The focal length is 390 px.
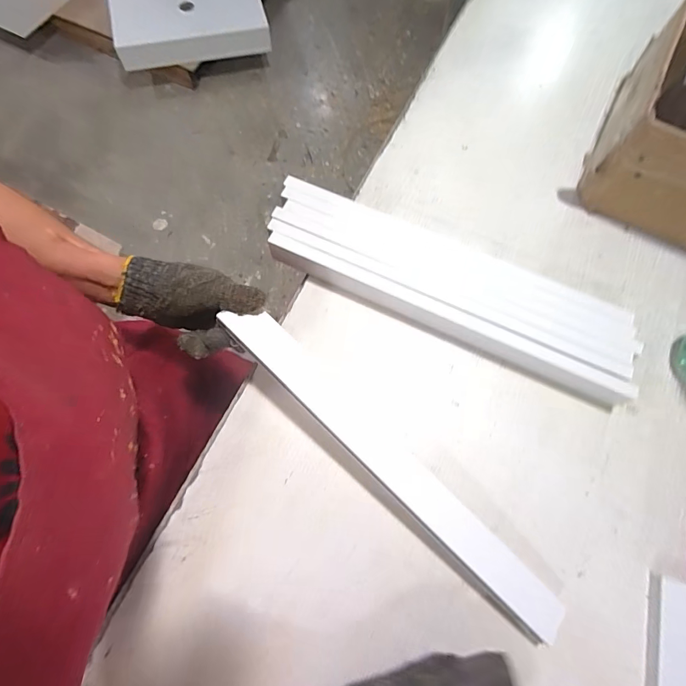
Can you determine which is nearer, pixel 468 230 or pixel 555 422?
pixel 555 422

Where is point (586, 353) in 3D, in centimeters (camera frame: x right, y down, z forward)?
(26.2, 1.1, 42.0)

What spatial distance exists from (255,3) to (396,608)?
2103 millimetres

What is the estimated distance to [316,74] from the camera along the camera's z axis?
5.863 feet

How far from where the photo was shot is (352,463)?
1.356 ft

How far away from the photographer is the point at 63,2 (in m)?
1.653

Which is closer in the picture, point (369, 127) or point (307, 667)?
point (307, 667)

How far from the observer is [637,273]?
0.508 meters

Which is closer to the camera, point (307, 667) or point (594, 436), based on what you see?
point (307, 667)

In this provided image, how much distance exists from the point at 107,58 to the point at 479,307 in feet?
6.987

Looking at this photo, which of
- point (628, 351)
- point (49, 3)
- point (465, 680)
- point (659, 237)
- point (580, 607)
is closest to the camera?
point (465, 680)

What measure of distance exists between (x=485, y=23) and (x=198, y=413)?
29.52 inches

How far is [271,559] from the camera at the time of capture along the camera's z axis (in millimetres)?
386

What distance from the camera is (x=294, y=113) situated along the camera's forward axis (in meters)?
1.670

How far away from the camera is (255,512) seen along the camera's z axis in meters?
0.398

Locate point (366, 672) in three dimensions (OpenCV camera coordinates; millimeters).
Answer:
(21, 297, 353)

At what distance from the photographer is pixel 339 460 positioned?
1.361ft

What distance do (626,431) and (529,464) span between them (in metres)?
0.117

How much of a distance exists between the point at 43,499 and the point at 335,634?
32.3 cm

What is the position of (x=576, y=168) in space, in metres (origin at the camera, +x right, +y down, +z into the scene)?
(0.325, -0.243, 0.544)

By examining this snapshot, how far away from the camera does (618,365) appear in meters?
0.416

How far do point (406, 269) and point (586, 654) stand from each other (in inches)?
16.45

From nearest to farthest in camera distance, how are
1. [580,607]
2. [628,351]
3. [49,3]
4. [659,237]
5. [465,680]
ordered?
1. [465,680]
2. [580,607]
3. [628,351]
4. [659,237]
5. [49,3]
